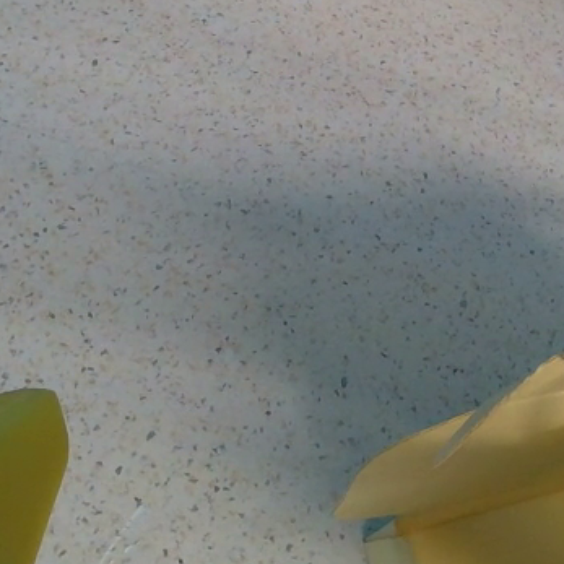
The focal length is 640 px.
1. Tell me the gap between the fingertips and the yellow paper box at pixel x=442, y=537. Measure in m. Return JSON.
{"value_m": 0.229}
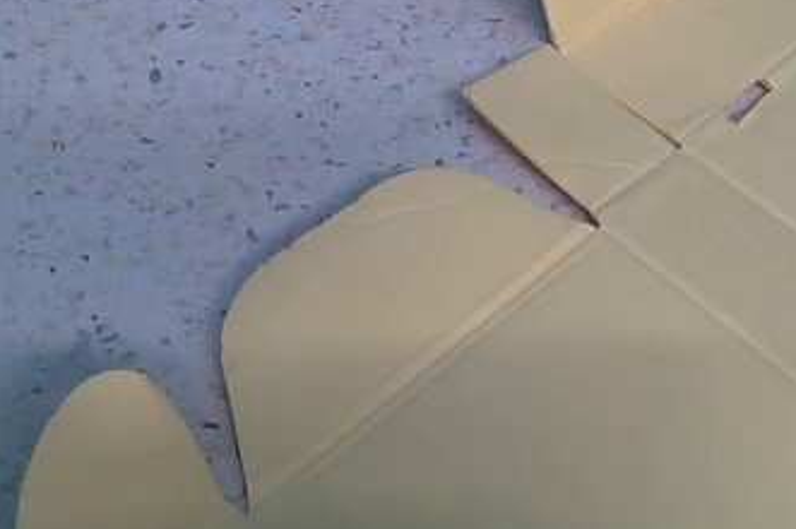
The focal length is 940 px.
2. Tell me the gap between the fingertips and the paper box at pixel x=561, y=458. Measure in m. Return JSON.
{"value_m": 0.097}
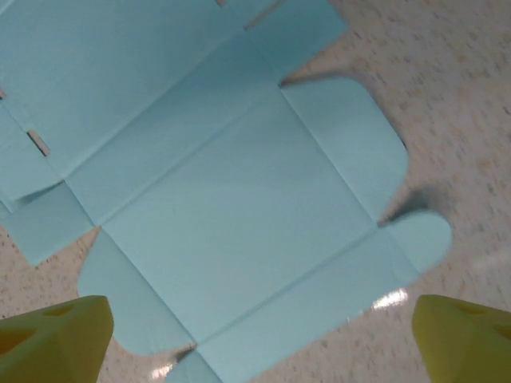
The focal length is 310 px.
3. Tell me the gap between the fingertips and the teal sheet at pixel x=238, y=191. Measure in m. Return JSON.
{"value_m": 0.107}
